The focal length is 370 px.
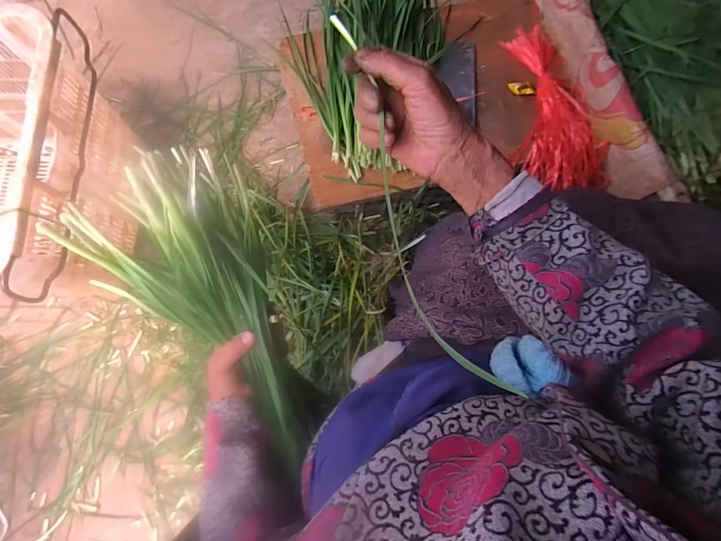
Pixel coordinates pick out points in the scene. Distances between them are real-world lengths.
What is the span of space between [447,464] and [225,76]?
3.739 ft

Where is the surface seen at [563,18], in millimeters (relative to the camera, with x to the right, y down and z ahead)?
(366, -454, 658)

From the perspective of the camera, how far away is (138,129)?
1011 mm

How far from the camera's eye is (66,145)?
657 mm

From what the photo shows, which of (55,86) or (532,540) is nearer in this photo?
(532,540)

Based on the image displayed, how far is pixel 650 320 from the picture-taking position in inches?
10.87

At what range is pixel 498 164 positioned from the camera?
1.017 feet

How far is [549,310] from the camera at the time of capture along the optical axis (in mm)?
310

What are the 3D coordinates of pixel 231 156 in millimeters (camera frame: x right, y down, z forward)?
(-340, -301, 961)

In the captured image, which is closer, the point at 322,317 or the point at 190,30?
the point at 322,317

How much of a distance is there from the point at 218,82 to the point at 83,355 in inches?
31.59

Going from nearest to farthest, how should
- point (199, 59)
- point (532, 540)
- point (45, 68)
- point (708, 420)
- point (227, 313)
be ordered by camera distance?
point (532, 540), point (708, 420), point (227, 313), point (45, 68), point (199, 59)

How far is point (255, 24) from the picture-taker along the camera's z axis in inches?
41.97

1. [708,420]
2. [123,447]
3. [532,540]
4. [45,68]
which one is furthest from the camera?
[123,447]

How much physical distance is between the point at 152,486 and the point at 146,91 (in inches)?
40.80

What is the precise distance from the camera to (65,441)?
83.9cm

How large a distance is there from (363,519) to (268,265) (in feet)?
2.119

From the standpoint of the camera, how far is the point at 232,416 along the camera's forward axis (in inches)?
17.22

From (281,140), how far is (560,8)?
677mm

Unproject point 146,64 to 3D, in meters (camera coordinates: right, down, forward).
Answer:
(-0.621, -0.598, 1.060)

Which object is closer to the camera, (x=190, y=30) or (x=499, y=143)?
(x=499, y=143)

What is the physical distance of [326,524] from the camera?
0.753 ft

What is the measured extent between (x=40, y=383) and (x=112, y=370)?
18.1cm
